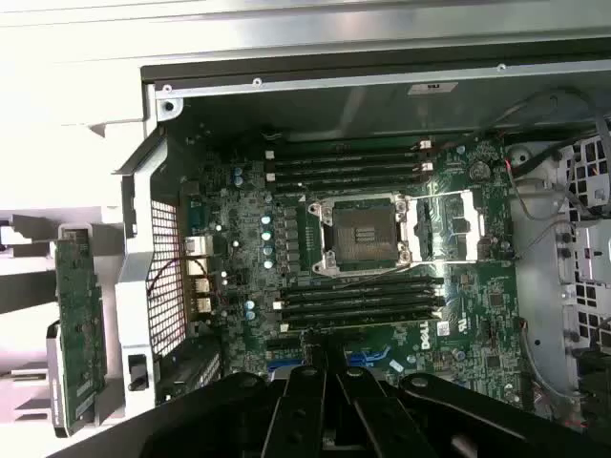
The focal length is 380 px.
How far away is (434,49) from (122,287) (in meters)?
0.215

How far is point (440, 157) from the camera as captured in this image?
1.170ft

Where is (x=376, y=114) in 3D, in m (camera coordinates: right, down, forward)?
(0.057, -0.095, 0.296)

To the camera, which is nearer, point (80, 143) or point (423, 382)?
point (423, 382)

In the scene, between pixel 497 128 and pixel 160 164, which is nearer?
pixel 160 164

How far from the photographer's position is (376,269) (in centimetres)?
35.3

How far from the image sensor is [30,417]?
0.338 meters

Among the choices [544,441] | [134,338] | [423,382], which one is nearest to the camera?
[544,441]

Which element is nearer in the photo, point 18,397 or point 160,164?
point 160,164

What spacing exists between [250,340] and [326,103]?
22.1 centimetres

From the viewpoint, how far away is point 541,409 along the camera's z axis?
0.353 metres

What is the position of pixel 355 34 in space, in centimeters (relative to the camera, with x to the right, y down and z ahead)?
(2.8, -10.8, 20.3)

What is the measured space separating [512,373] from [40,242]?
0.465 m

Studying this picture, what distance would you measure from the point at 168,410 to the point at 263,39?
187mm

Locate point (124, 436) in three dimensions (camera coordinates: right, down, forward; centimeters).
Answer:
(-3.7, 4.2, 7.6)

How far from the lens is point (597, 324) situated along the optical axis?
0.341 m

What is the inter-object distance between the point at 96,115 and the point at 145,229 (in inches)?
2.65

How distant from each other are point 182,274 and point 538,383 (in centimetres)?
34.5

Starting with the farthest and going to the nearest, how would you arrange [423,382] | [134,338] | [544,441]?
[134,338] → [423,382] → [544,441]

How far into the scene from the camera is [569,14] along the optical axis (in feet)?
0.677

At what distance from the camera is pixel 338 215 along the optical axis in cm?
35.2

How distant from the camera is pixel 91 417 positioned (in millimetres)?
322

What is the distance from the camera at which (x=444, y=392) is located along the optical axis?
0.316 feet
